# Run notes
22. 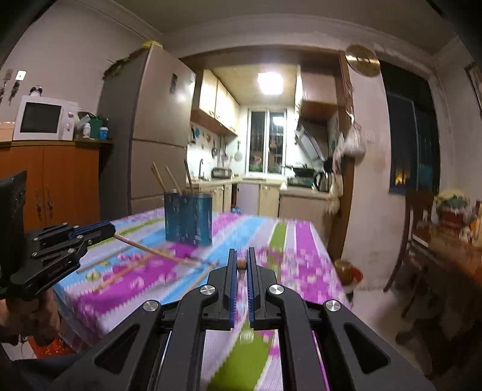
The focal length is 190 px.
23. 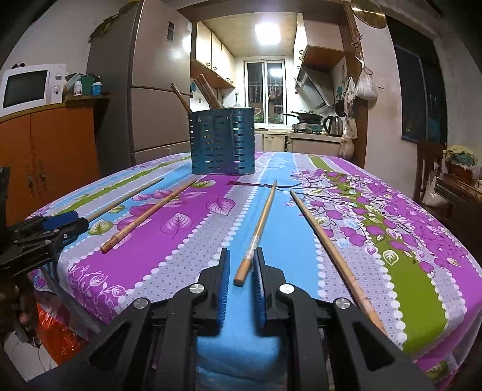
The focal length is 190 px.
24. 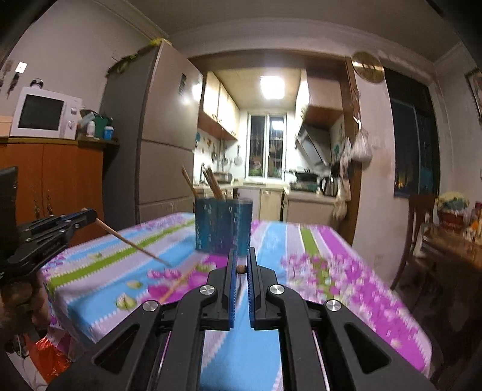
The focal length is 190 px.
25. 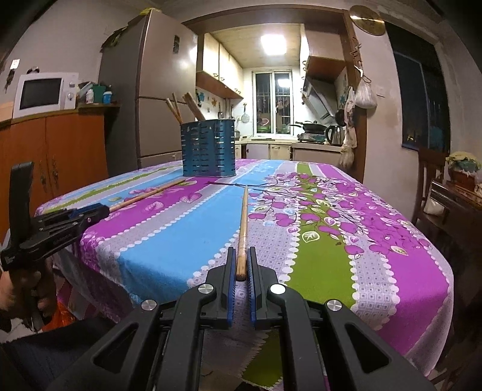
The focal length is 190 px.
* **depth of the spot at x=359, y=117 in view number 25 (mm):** 1078
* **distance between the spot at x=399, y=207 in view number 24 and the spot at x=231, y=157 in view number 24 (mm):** 3025
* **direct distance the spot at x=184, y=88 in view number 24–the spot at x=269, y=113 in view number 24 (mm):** 2711
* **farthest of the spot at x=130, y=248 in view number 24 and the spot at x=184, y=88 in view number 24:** spot at x=184, y=88 in view number 24
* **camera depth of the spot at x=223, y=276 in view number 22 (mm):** 89
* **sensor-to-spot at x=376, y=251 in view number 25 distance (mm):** 125
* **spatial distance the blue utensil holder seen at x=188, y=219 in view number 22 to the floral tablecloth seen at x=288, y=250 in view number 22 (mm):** 279
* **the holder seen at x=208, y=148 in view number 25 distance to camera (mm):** 421
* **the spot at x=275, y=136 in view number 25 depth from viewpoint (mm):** 3295
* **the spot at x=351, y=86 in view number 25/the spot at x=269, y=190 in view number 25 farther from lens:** spot at x=351, y=86 in view number 25
